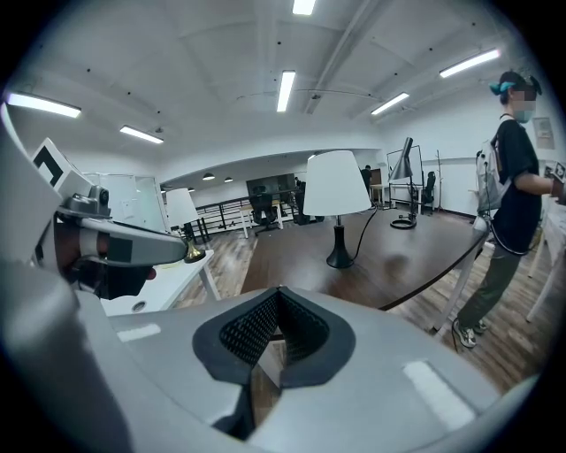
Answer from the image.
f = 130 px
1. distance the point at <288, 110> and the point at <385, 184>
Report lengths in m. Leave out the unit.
3.880
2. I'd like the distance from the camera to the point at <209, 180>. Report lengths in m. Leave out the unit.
4.343
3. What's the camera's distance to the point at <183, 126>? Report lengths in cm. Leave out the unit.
278.0
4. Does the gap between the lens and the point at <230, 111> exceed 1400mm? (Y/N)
Y.
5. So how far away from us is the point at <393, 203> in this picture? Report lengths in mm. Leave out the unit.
3343
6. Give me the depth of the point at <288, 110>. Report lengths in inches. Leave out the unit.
124.1
